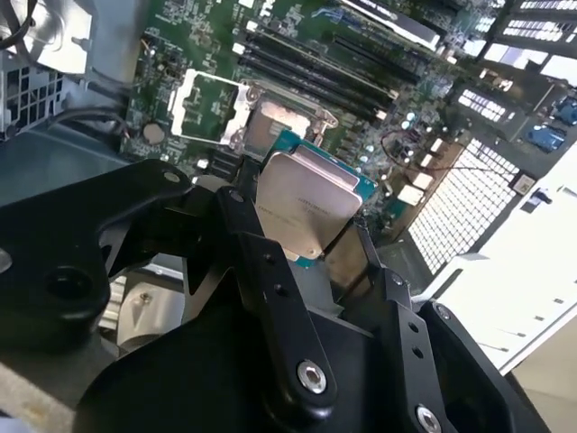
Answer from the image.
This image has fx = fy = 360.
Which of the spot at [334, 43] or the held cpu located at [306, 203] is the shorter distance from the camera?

the held cpu located at [306, 203]

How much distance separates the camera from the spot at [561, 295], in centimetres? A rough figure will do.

52 cm

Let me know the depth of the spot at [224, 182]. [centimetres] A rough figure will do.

12 cm

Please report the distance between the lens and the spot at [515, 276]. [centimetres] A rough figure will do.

50 cm

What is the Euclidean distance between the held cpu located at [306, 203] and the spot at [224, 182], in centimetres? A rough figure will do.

3 cm

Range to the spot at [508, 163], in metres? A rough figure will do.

0.27 m

